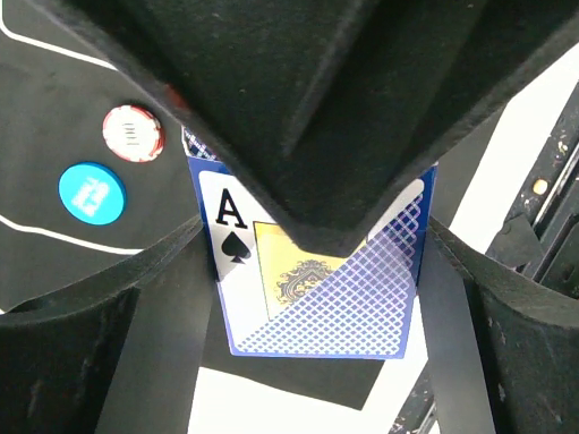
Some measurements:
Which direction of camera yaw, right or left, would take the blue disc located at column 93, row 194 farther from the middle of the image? right
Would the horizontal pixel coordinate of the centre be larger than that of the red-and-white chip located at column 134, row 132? yes
